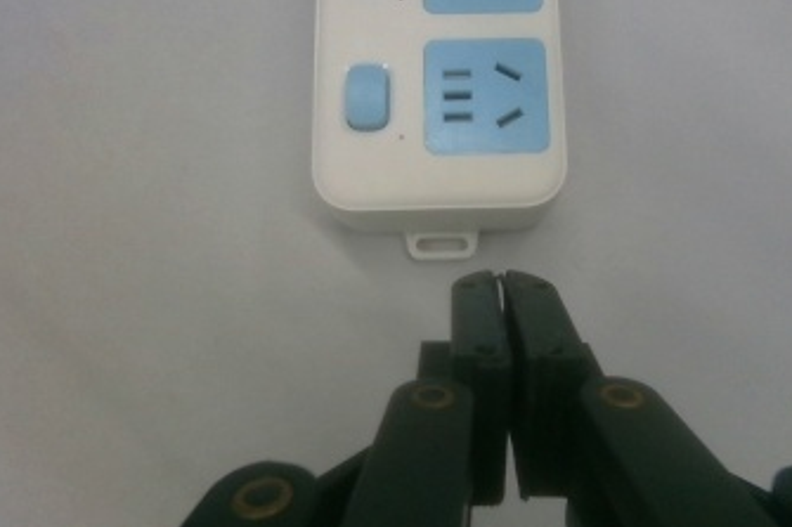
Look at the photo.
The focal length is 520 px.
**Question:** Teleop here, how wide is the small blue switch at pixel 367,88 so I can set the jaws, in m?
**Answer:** 0.012m

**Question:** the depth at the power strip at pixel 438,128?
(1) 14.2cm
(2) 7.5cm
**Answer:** 1

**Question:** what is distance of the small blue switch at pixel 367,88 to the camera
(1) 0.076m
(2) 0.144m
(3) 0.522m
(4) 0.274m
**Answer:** 2

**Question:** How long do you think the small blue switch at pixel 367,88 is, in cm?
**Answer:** 2.0cm

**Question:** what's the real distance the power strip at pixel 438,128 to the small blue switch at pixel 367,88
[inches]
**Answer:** 0.9in

